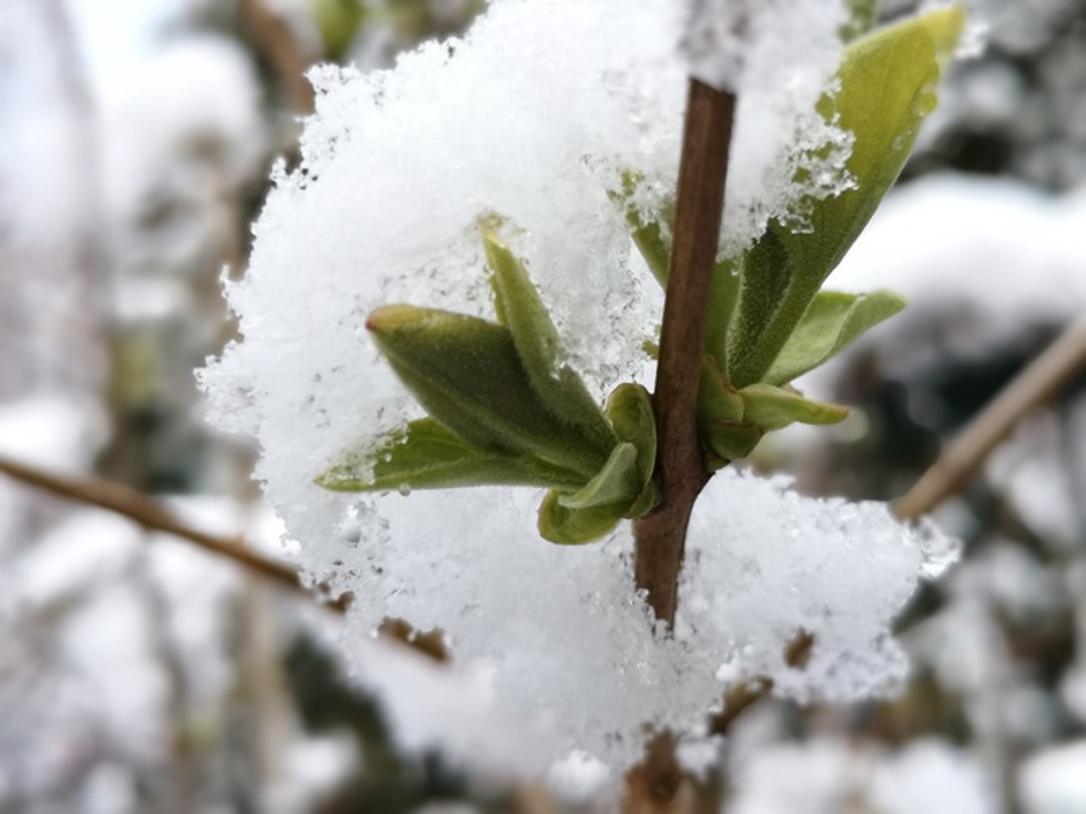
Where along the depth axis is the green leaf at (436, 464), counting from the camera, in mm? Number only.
116
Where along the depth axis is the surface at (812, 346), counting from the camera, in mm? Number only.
121
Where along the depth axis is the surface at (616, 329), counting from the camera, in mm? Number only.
121
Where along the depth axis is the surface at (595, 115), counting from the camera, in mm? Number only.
117
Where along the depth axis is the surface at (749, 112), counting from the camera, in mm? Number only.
105
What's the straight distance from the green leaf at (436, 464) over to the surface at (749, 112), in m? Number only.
0.032
